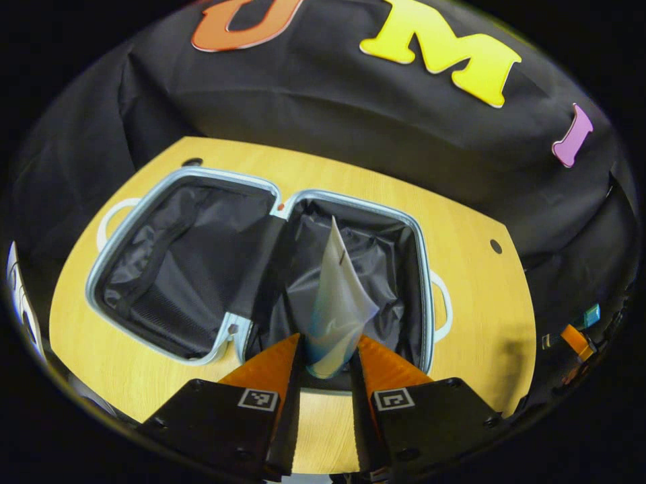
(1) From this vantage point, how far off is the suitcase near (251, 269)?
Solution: around 22.8 cm
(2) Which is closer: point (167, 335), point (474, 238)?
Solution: point (167, 335)
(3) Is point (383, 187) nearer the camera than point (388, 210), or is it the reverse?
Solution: point (388, 210)
